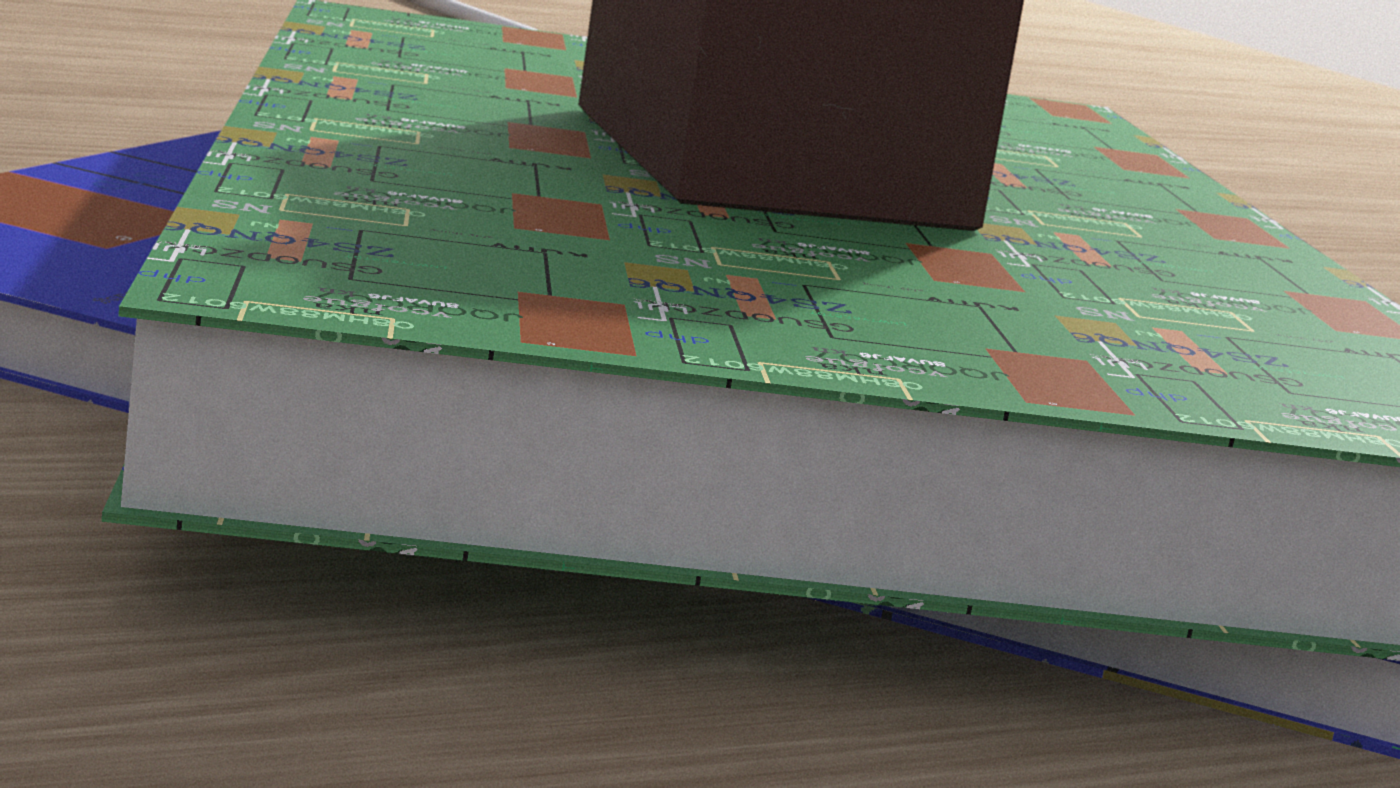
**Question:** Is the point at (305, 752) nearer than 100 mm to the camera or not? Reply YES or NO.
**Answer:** NO

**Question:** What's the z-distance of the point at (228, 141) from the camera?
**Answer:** 308 mm

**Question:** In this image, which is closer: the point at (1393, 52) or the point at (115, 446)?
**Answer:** the point at (115, 446)

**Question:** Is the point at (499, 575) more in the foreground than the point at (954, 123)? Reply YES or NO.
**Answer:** YES

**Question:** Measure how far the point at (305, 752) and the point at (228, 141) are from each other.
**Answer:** 116 mm

